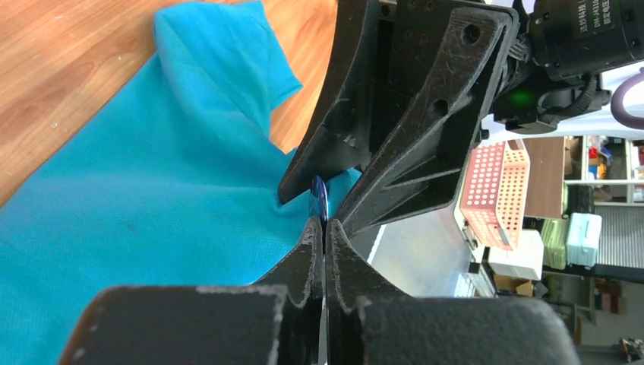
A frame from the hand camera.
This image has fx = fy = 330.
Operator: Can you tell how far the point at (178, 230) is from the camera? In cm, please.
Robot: 22.7cm
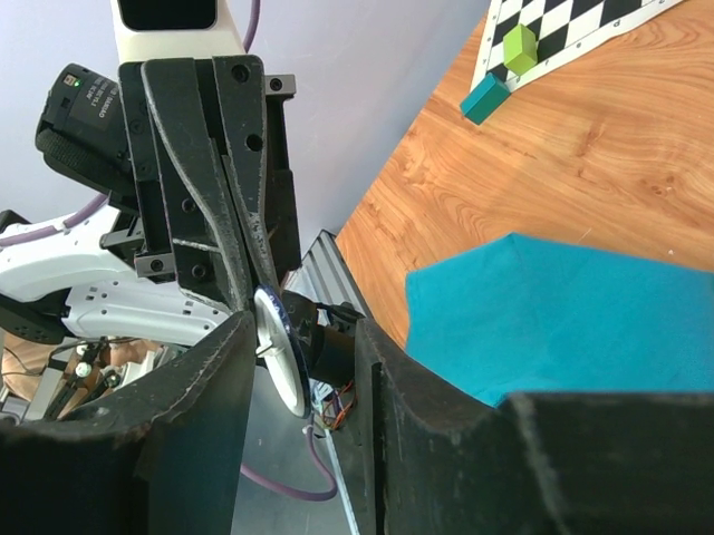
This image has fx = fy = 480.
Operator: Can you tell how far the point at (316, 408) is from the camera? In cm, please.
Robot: 60.9cm
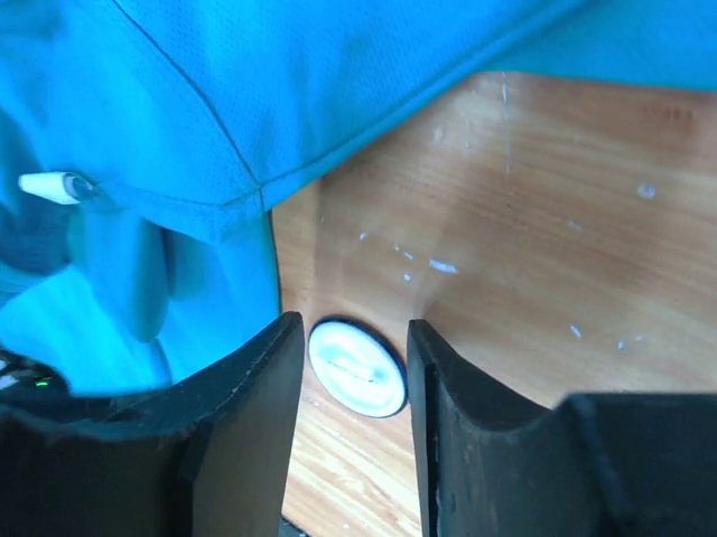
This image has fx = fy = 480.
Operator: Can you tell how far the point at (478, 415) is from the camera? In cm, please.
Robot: 7.3cm
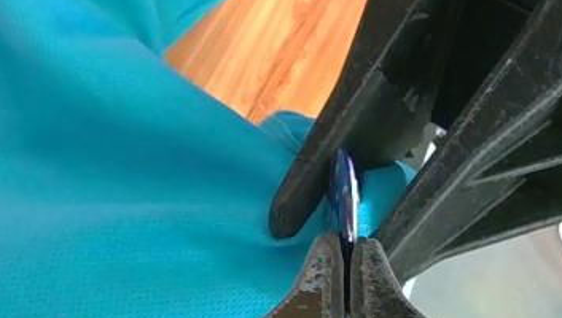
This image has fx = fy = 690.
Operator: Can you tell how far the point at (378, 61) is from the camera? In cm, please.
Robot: 17.2cm
